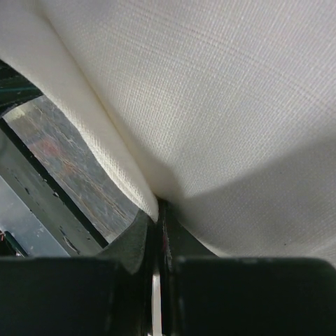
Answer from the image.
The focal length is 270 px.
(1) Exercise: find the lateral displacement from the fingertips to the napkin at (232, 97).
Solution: 2.4 cm to the right
